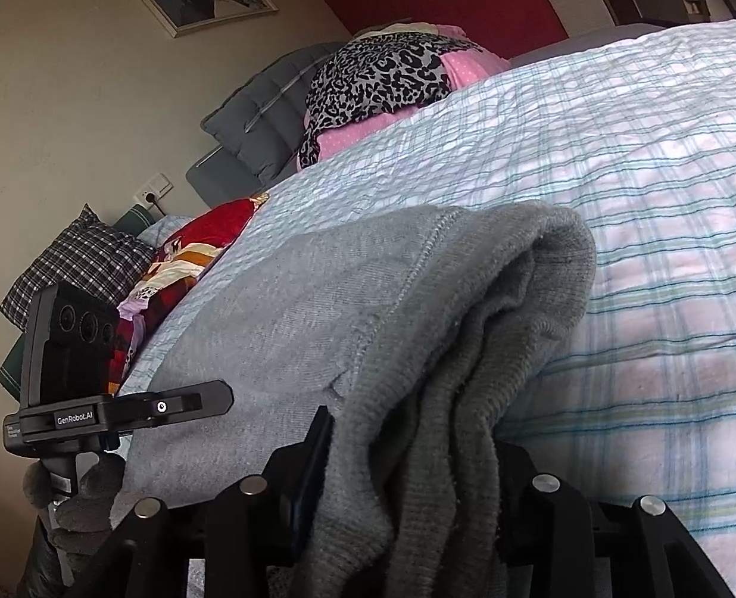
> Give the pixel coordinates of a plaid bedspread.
(698, 231)
